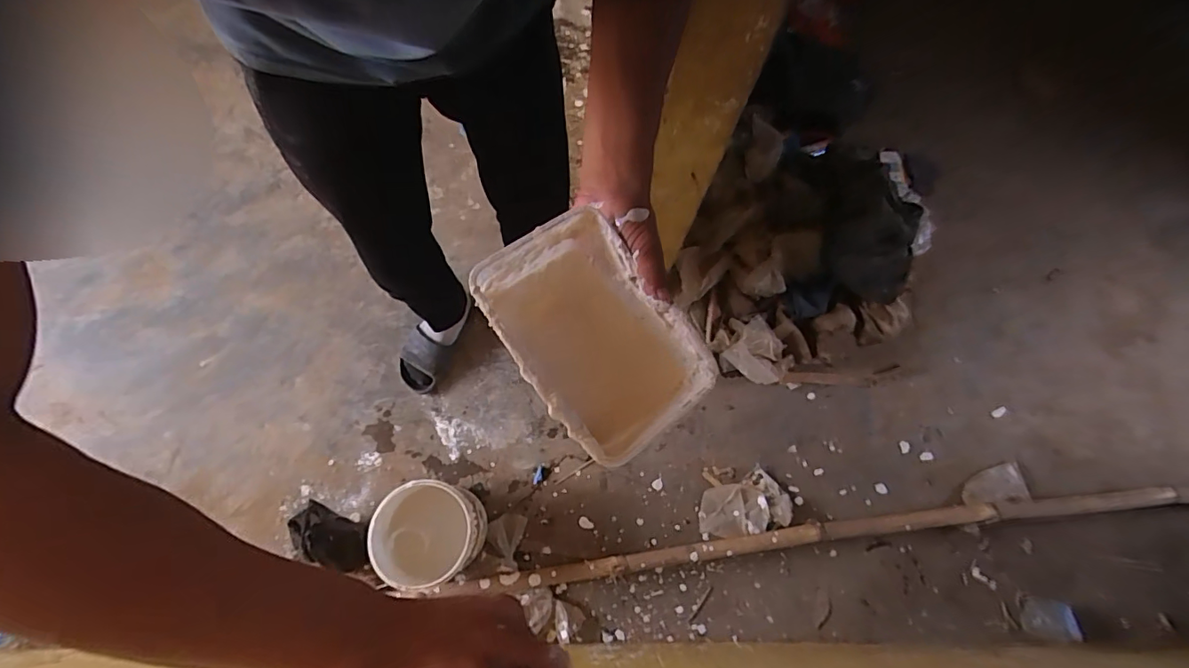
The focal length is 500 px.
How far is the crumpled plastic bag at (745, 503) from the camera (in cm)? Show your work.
Endpoints: (699, 504), (793, 504)
Physical span ≈ 20.7 cm
Span in pixels = 793 − 699 = 94 px
Distance = focal length × physical span ÷ span in pixels = 500 × 20.7 ÷ 94 = 110.1 cm
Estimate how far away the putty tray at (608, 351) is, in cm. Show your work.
Endpoints: (512, 242), (667, 430)
Physical span ≈ 18.6 cm
Span in pixels = √((667 − 512)² + (430 − 242)²) = 244 px
Distance = focal length × physical span ÷ span in pixels = 500 × 18.6 ÷ 244 = 38.1 cm
